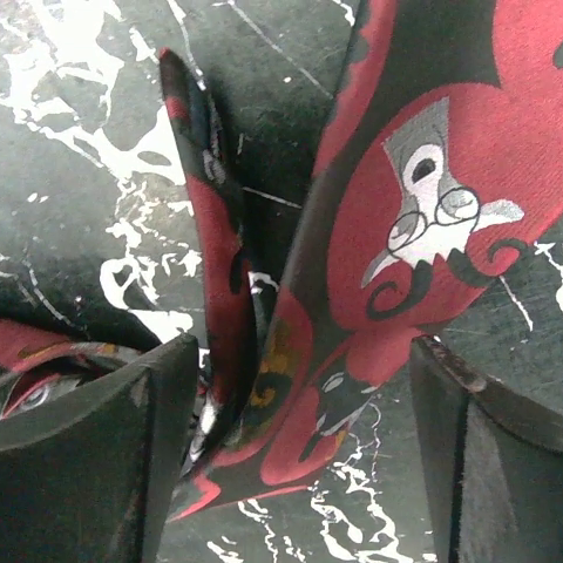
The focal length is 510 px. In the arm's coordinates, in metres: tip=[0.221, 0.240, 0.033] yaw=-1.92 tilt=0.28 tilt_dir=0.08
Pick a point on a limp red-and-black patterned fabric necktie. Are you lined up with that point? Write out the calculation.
Limp red-and-black patterned fabric necktie: pixel (504, 93)
Going straight down, the gripper lands at: (301, 346)
Offset right in the image ~ 0.047 m
Offset up in the image ~ 0.070 m
Image right, in the arm's axes = (cos(yaw), sin(yaw)) = (cos(-1.92), sin(-1.92)) = (-0.342, -0.940)
Image up, in the arm's axes = (-sin(yaw), cos(yaw)) = (0.940, -0.342)
Move = offset right * image right + offset up * image up = 0.047 * (-0.342, -0.940) + 0.070 * (0.940, -0.342) = (0.050, -0.068) m
Goal = tip + move = (0.221, 0.240) + (0.050, -0.068) = (0.271, 0.172) m
Length of the move = sqrt(0.050**2 + (-0.068)**2) = 0.084 m
Lined up (within 0.02 m)? 0.084 >= 0.02, so no
